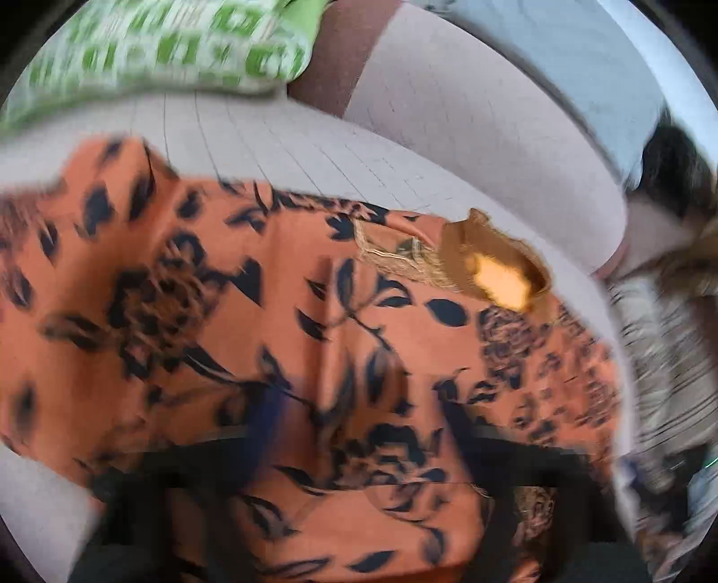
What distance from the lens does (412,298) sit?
0.548 ft

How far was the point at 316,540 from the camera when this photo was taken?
0.284 ft

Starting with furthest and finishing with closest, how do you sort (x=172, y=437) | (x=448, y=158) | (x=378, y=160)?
(x=448, y=158)
(x=378, y=160)
(x=172, y=437)

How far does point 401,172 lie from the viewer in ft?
0.920

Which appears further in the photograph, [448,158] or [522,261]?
[448,158]

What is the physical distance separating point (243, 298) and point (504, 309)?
188mm

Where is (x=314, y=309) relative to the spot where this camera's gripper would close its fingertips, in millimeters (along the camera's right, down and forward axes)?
(-21, -33, 9)

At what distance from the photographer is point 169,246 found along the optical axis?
0.116 m

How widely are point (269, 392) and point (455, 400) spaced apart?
0.105m

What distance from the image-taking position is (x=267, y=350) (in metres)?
0.119

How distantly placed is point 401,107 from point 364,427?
0.367 m

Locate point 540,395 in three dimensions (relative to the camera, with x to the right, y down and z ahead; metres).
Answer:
(0.154, 0.075, 0.186)

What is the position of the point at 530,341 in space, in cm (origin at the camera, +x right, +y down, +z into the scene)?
(15.1, 3.0, 20.4)

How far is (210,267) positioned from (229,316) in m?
0.027

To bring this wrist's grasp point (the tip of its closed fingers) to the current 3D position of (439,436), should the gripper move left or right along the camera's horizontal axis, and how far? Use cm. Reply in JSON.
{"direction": "right", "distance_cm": 4.5}

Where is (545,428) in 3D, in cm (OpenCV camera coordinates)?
(15.7, 10.2, 17.4)

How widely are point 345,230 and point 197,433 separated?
0.137m

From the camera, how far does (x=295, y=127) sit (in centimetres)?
23.7

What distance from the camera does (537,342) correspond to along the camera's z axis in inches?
8.23

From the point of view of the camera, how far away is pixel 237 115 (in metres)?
0.207

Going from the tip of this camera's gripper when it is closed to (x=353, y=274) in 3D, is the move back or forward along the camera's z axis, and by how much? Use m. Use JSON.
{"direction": "forward", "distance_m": 0.027}

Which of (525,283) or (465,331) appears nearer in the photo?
(465,331)

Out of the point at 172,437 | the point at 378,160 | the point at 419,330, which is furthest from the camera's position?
the point at 378,160

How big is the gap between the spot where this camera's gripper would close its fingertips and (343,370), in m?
0.007

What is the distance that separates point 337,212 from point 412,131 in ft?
0.819

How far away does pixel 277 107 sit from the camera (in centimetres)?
24.3

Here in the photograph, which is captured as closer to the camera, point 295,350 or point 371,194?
point 295,350
